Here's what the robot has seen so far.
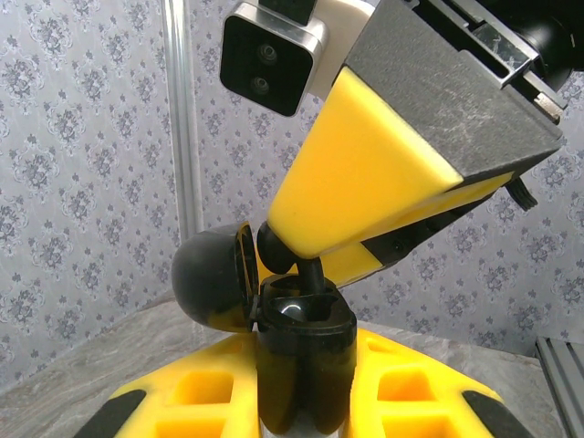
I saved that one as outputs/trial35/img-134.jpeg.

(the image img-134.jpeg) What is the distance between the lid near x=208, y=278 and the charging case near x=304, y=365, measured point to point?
2.4 cm.
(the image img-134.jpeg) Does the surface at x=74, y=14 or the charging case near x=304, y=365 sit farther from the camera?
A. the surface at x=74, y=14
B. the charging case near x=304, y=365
A
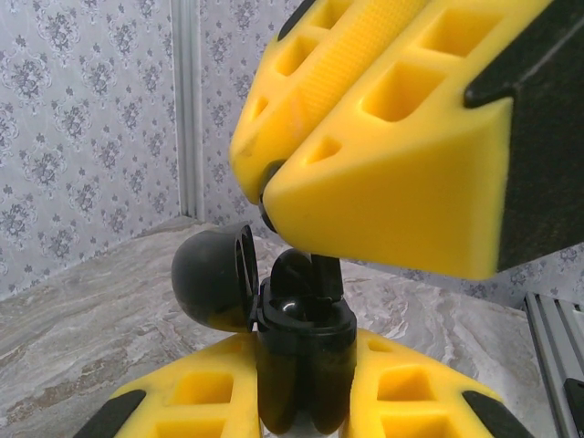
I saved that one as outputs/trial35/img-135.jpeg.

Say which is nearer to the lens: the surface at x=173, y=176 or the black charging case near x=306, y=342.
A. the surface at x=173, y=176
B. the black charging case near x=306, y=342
B
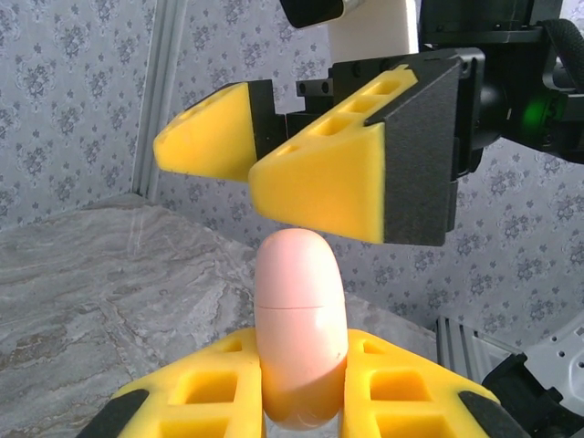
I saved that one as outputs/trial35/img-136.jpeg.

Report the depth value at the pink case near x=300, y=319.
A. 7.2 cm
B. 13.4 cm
A
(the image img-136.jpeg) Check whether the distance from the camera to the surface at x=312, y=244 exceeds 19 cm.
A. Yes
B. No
B
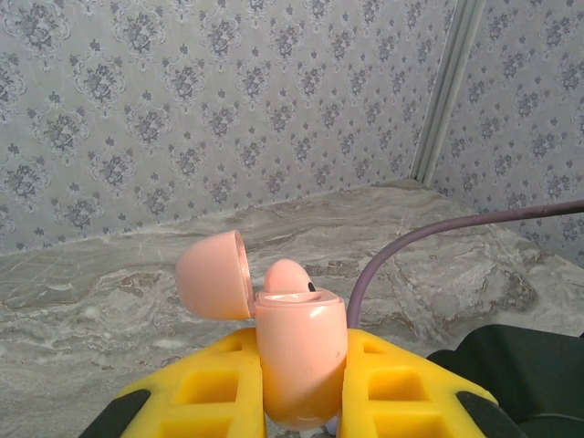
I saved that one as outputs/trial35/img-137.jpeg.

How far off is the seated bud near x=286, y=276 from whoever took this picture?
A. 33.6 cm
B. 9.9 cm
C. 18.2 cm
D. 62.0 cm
B
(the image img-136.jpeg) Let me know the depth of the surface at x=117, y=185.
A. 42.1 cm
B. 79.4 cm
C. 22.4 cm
B
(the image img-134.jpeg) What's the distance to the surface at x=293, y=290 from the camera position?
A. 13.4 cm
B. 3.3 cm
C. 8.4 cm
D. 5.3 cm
C
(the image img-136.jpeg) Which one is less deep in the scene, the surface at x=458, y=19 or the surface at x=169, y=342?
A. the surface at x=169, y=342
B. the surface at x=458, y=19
B
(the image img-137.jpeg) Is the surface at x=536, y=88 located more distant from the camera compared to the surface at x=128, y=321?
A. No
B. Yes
B
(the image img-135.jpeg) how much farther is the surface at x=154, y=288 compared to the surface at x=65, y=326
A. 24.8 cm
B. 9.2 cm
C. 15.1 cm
B
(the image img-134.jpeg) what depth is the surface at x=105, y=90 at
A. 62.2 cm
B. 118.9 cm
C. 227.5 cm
A
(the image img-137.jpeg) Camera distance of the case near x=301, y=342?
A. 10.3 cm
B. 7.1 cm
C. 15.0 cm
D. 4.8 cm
B
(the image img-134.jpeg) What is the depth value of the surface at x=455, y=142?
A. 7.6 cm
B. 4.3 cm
A
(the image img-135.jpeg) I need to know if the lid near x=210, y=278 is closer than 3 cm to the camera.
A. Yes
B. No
B
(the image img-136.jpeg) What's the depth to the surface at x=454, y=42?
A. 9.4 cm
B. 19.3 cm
B
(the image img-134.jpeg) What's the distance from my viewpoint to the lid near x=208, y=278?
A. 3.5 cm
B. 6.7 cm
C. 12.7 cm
B
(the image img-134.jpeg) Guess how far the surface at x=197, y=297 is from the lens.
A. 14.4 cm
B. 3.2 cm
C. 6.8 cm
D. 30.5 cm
C
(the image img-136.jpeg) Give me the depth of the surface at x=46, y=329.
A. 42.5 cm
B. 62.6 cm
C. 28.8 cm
A
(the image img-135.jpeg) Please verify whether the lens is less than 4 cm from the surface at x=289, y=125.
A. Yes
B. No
B
